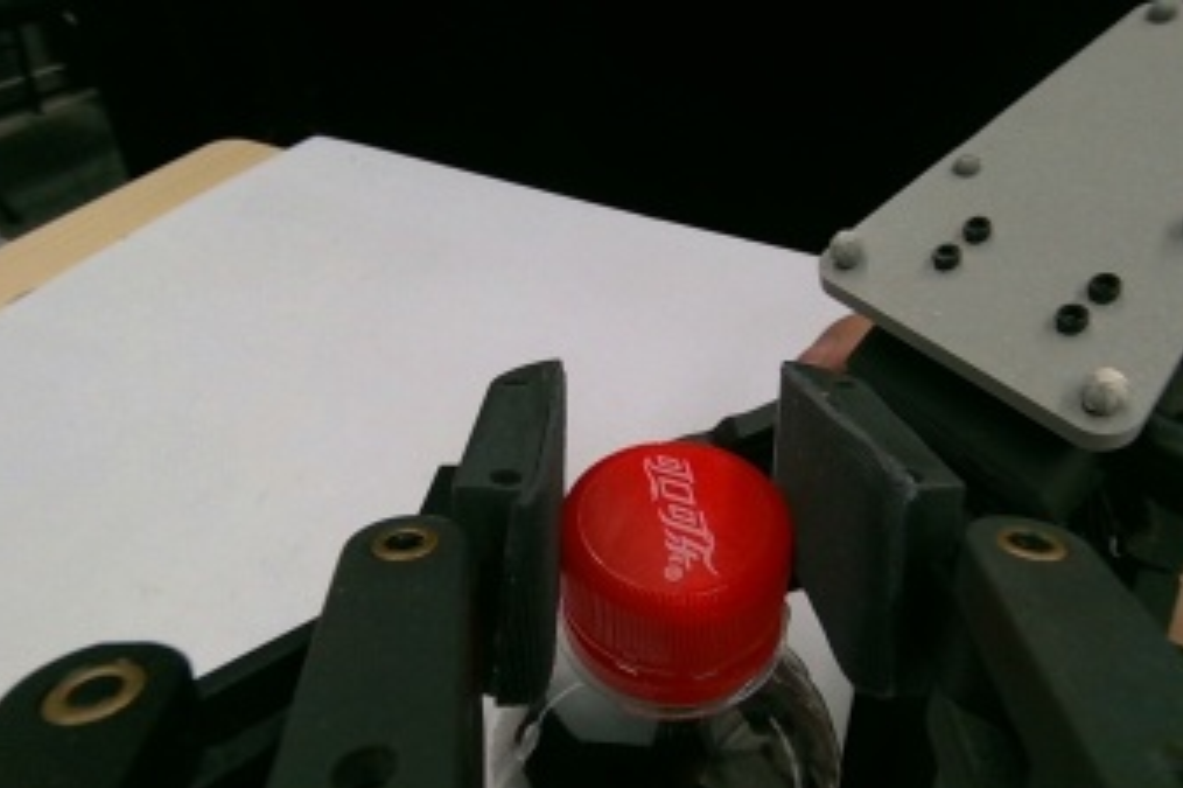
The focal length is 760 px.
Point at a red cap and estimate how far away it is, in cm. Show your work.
Location: (673, 509)
Edges: (677, 443), (677, 705)
Size in pixels = 705 - 443 = 262 px
Actual size ≈ 3.9 cm
Depth = focal length * actual size / size in pixels = 760 * 3.9 / 262 = 11.3 cm
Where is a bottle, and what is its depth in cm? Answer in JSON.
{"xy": [673, 677], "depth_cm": 9.6}
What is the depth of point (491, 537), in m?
0.082
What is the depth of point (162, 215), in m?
0.544
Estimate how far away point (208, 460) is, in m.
0.363
